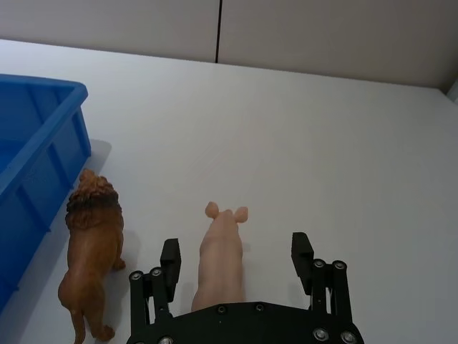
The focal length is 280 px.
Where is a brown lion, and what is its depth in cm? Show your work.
Location: (94, 221)
Opposite edges: (87, 322), (101, 176)
Size in pixels = √((101 - 87)² + (322 - 176)²) = 147 px
True size ≈ 8.5 cm
Distance = focal length · true size / size in pixels = 280 · 8.5 / 147 = 16.2 cm
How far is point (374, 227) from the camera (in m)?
0.271
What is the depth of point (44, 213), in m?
0.219
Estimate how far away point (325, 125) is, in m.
0.392
